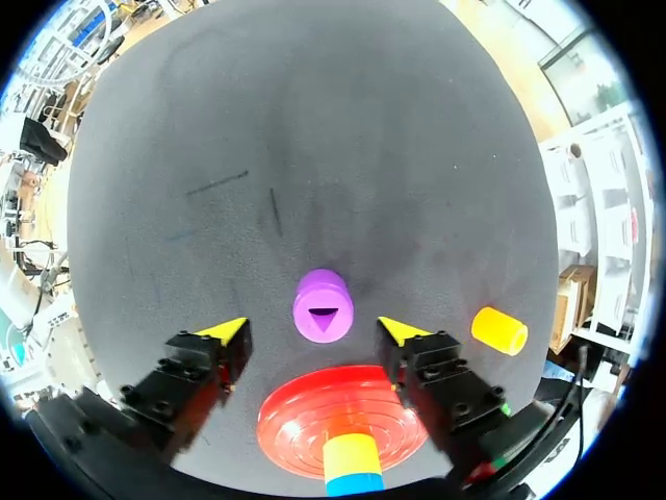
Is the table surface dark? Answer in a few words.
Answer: Yes, it's dark grey.
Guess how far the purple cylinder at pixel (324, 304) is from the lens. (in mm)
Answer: 105mm.
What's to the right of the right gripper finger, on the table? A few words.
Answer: A yellow cylinder
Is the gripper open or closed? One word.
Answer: Open
